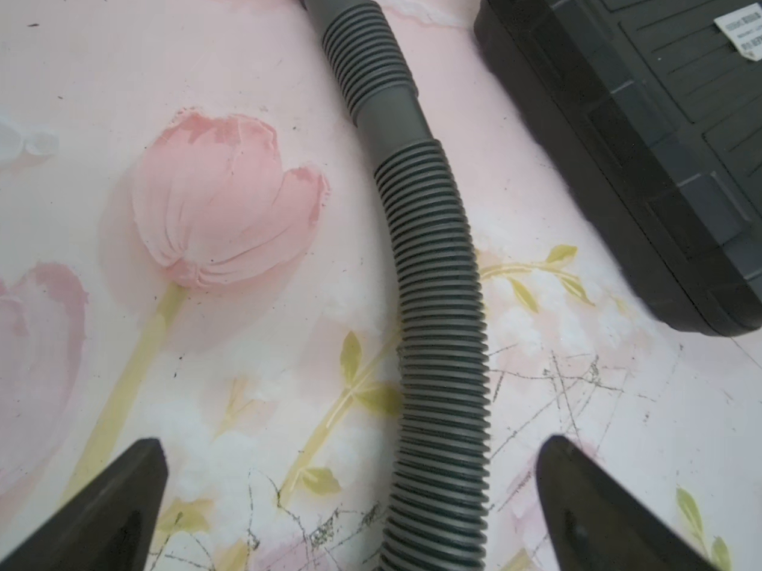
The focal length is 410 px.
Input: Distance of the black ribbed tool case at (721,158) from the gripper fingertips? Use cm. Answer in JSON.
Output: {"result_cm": 28.8}
